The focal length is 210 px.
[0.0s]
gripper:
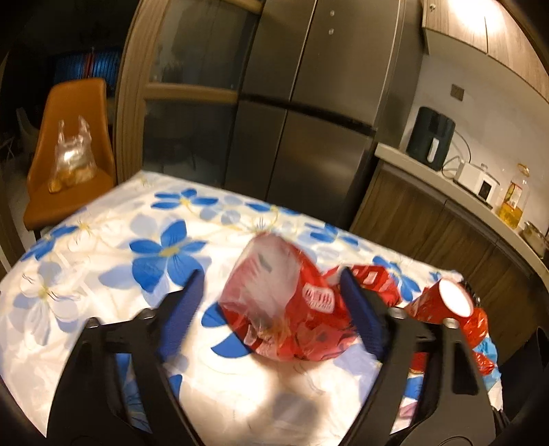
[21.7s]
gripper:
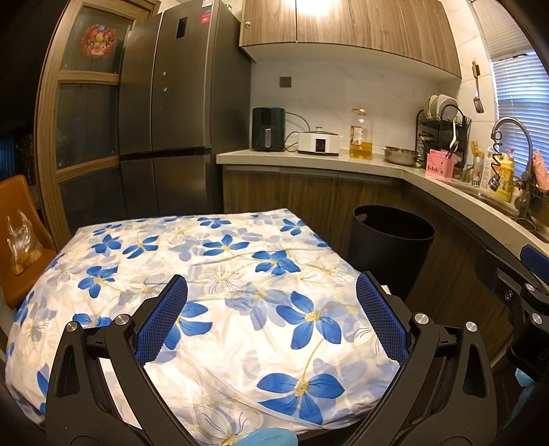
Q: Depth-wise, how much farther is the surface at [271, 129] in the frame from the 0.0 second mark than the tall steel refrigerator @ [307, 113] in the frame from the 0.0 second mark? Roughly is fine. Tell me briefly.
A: Just about 14 centimetres.
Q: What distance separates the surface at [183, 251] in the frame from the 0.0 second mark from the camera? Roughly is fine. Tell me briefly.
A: It's about 21 centimetres away.
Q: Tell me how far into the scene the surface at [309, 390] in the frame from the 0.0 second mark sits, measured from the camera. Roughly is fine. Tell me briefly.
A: 12 centimetres, roughly.
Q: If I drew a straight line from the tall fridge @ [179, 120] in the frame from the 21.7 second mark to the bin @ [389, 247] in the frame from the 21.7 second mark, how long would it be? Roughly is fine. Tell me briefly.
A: About 105 centimetres, straight-line.
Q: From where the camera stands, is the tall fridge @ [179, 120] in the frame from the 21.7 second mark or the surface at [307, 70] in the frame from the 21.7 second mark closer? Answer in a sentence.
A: The tall fridge @ [179, 120] in the frame from the 21.7 second mark is closer to the camera.
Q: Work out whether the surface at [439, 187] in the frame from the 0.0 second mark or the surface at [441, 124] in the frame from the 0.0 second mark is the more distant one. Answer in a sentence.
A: It would be the surface at [441, 124] in the frame from the 0.0 second mark.
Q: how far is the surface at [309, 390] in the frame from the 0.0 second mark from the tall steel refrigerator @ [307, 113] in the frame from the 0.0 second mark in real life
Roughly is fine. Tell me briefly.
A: That's roughly 82 centimetres.
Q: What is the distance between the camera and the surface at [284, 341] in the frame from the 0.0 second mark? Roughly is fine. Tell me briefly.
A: 12 centimetres.
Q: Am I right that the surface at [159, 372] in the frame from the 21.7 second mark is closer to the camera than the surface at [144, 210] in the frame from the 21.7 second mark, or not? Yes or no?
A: Yes.
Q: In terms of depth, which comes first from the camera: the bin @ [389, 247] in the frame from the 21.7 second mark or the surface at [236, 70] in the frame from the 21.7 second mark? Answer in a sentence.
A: The nearer one is the bin @ [389, 247] in the frame from the 21.7 second mark.
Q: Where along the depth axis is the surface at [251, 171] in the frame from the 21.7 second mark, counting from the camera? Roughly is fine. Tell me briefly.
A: I'd say 107 centimetres.
